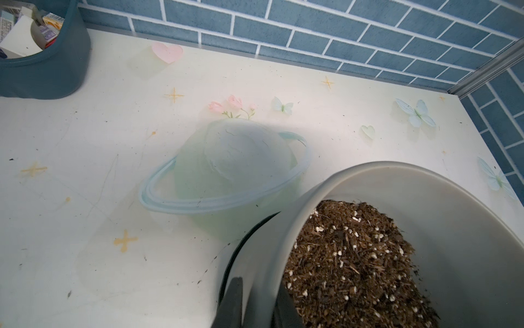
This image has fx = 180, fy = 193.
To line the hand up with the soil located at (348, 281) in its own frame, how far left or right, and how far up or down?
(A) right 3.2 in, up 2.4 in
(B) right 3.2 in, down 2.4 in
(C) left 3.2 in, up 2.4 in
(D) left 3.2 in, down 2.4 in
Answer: B
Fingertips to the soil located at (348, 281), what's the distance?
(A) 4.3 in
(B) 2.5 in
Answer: A
